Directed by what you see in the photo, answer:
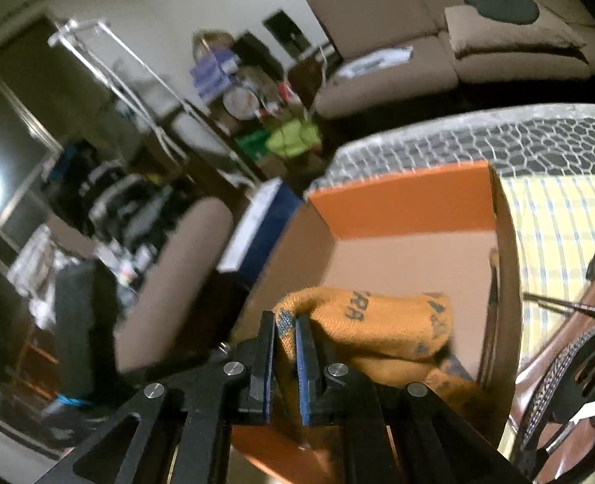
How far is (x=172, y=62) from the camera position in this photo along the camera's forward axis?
136.3cm

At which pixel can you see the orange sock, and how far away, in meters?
(393, 329), 0.127 meters

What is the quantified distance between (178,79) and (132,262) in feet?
4.629

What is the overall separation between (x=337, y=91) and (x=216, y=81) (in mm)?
951

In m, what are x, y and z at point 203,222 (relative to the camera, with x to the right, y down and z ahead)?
(-0.313, -0.068, 0.823)

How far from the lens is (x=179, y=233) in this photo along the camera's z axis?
80.8 cm

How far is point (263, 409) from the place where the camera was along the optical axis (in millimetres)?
64

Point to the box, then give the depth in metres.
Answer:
(406, 207), 0.278 metres

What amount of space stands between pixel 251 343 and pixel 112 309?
0.377ft

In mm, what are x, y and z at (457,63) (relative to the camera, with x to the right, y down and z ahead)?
(547, -603, 585)

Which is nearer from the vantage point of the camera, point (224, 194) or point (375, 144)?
point (375, 144)

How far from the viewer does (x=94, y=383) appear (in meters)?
0.085

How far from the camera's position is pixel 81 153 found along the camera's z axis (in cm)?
72.6

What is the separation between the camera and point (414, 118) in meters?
0.836

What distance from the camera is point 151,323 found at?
63.2 cm

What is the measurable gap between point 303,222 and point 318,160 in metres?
1.075

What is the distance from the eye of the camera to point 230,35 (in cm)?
139.7

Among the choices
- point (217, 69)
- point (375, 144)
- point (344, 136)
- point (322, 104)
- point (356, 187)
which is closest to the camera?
point (356, 187)

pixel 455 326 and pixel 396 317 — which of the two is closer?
pixel 396 317
